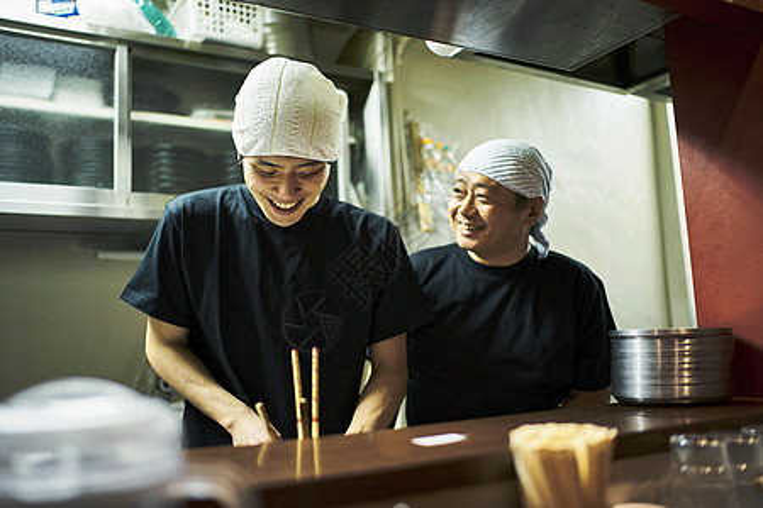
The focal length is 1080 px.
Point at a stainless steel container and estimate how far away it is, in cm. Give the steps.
Pixel: (672, 366)
Edge pixels: (612, 366), (729, 364)
Span in the image = √((729 - 612)² + (366 - 364)²) = 117 px
True span ≈ 20.5 cm
Depth = focal length × true span / span in the image = 1080 × 20.5 / 117 = 189.2 cm
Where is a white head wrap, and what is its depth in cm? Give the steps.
Pixel: (514, 175)
Edge pixels: (487, 141), (548, 244)
Span in the image = √((548 - 487)² + (244 - 141)²) = 120 px
True span ≈ 25.7 cm
Depth = focal length × true span / span in the image = 1080 × 25.7 / 120 = 231.3 cm
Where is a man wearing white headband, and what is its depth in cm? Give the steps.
Pixel: (278, 278)
Edge pixels: (265, 441), (285, 58)
Span in the image = √((285 - 265)² + (441 - 58)²) = 384 px
True span ≈ 71.0 cm
Depth = focal length × true span / span in the image = 1080 × 71.0 / 384 = 199.7 cm
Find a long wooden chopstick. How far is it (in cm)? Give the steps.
Pixel: (297, 393)
Edge pixels: (294, 349), (300, 437)
Span in the image = √((300 - 294)² + (437 - 349)²) = 88 px
True span ≈ 14.6 cm
Depth = focal length × true span / span in the image = 1080 × 14.6 / 88 = 179.2 cm
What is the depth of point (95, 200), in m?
2.643
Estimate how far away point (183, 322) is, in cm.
195.1
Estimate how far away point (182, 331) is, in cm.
195.6
